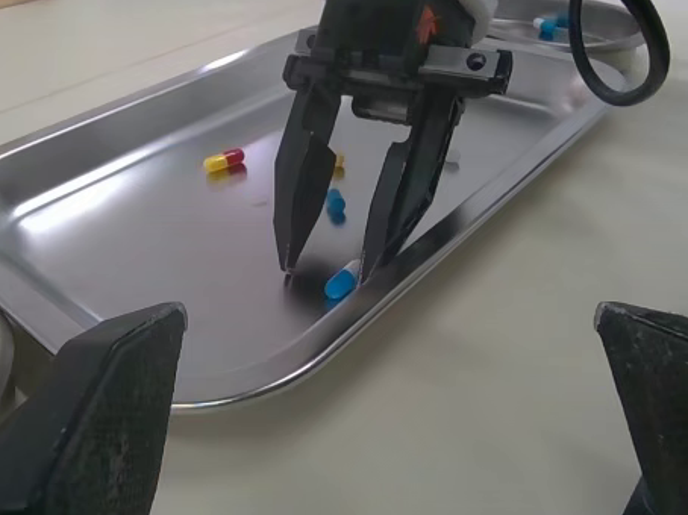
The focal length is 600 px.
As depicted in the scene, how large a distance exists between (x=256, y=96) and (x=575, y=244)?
21.7 centimetres

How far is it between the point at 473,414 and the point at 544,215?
0.354ft

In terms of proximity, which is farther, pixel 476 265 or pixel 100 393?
pixel 476 265

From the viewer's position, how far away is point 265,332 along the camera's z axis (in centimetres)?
20.3

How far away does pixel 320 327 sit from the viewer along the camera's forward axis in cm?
16.9

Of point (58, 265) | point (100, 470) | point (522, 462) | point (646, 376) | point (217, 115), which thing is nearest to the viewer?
point (100, 470)

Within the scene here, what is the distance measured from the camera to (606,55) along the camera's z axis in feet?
1.207

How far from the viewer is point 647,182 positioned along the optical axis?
0.861 feet

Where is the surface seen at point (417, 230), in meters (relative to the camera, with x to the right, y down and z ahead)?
(0.030, -0.011, 0.245)

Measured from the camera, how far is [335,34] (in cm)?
20.5

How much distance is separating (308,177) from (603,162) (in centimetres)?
14.7

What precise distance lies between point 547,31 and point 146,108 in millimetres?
293

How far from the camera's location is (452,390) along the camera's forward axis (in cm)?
17.6

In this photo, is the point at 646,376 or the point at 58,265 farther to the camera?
the point at 58,265

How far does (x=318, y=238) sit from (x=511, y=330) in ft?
0.290

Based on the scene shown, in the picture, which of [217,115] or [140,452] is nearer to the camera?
[140,452]

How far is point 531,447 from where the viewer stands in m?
0.159

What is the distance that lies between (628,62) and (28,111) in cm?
38.4

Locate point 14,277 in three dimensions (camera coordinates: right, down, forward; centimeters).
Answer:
(-10.8, 0.7, 19.4)

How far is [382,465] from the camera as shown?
0.157m

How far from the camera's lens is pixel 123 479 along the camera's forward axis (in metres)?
0.072

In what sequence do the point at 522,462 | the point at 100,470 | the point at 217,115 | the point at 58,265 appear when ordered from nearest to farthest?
the point at 100,470, the point at 522,462, the point at 58,265, the point at 217,115

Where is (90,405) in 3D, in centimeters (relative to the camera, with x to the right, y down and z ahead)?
(-2.8, 1.6, 6.5)
